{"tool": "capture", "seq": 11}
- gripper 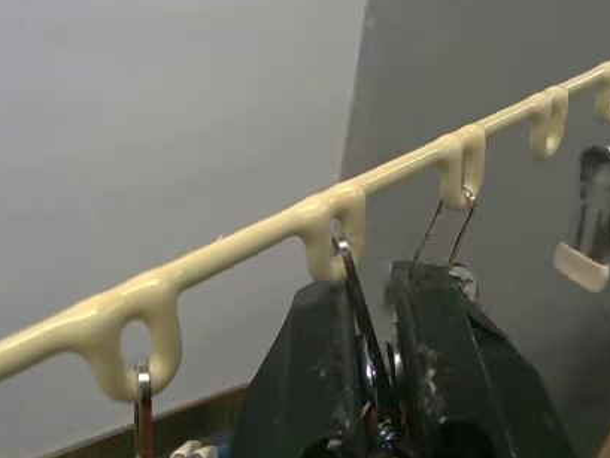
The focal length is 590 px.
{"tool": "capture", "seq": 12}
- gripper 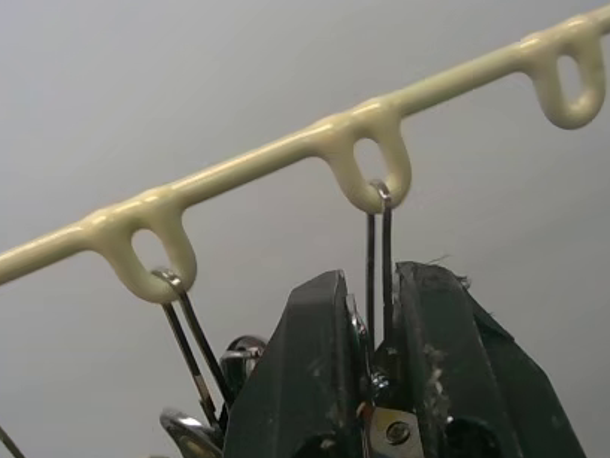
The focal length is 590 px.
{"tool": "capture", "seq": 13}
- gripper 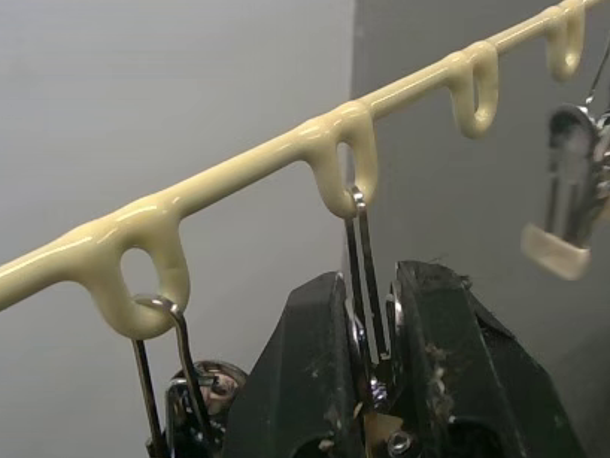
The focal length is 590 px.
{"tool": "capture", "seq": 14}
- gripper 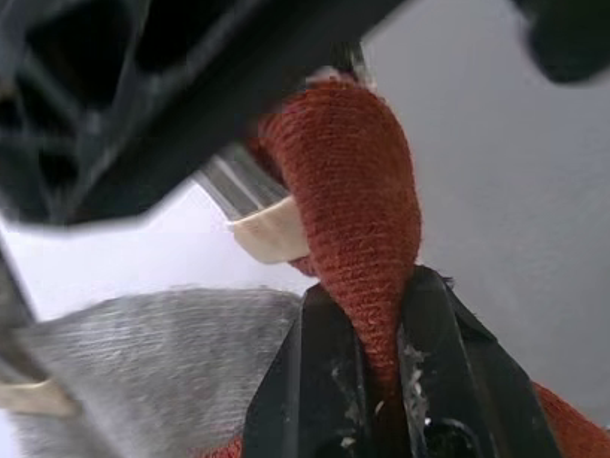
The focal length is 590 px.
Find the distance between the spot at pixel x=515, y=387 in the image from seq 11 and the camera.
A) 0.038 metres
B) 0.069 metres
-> B
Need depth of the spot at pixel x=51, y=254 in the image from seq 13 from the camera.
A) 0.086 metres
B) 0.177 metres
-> A
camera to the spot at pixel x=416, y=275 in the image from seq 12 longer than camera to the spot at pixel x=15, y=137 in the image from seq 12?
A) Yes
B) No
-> B
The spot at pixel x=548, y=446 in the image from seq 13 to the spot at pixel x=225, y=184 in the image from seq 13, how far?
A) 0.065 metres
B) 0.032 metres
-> A
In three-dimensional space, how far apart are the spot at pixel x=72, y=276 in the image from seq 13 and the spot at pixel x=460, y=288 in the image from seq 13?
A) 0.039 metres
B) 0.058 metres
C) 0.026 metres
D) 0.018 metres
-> B
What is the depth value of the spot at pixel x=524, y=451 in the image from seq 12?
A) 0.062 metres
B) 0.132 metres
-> A
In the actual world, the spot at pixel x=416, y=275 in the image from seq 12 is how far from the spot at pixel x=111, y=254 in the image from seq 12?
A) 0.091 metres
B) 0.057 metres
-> B
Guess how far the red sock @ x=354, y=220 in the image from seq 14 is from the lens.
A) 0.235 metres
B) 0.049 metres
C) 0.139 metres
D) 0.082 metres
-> D
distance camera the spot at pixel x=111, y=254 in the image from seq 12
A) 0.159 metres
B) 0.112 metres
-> B
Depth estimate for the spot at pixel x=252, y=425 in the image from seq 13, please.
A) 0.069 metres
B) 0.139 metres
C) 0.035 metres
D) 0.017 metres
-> A
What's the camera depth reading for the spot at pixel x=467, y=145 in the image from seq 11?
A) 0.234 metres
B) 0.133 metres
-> B
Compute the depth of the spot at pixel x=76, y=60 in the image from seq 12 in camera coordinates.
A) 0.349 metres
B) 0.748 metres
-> B
